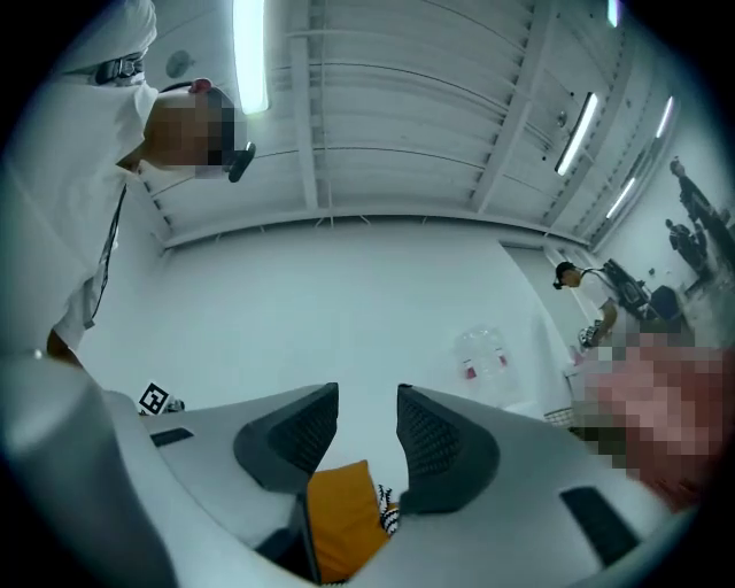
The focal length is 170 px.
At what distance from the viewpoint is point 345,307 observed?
1216 millimetres

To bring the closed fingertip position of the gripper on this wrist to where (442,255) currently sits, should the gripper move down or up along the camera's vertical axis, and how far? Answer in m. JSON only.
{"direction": "up", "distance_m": 0.473}

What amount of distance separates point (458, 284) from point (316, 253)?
130.5 cm

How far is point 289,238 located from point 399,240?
1.112 meters

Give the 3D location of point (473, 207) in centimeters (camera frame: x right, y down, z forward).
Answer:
(136.5, -116.7, 189.4)

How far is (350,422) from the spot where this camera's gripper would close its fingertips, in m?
0.930

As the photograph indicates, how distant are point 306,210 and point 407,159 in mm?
1137

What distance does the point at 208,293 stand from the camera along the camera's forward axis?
3.912 ft

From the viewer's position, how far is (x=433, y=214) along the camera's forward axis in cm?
183.3

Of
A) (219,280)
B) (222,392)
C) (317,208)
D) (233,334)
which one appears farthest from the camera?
(317,208)

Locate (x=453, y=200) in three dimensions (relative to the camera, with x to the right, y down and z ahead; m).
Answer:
(1.081, -1.238, 1.913)

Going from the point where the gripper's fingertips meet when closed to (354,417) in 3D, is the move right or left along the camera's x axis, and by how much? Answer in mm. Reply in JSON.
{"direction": "left", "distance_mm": 66}

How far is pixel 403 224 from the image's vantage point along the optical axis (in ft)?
6.230

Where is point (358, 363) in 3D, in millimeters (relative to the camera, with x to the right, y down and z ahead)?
(-55, 394, 998)

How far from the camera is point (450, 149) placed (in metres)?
1.380

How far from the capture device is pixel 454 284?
1421 mm

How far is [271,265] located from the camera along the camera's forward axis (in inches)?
55.20

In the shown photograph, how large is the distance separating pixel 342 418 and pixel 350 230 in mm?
1649

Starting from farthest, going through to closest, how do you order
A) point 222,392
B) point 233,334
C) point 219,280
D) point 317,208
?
point 317,208, point 219,280, point 233,334, point 222,392

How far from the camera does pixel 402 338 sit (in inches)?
43.62

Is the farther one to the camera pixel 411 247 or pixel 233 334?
pixel 411 247

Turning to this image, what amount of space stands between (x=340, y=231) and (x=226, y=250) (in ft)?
4.040

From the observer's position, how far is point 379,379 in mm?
949

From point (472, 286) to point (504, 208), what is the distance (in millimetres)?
1784

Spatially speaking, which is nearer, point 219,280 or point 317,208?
point 219,280

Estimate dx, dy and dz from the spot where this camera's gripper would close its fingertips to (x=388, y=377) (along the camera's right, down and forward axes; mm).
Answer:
(128, 413, 852)

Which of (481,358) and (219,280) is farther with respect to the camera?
(219,280)
